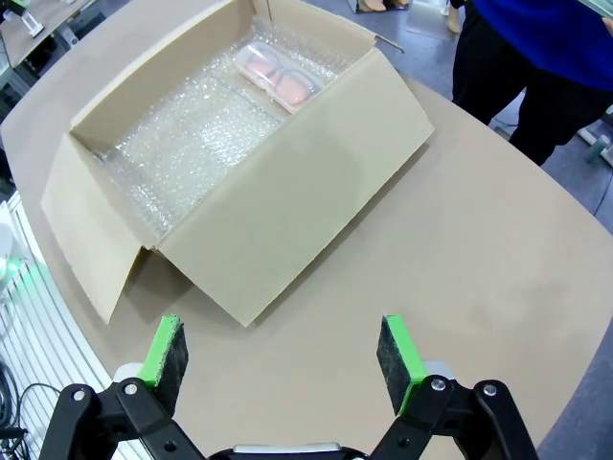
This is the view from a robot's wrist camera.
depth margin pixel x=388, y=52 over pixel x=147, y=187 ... 1177 mm
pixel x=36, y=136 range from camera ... 550 mm
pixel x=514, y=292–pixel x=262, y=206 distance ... 304 mm
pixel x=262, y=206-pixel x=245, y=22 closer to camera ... Pixel x=262, y=206
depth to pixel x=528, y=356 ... 326 mm
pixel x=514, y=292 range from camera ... 353 mm
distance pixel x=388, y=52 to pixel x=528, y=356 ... 1721 mm
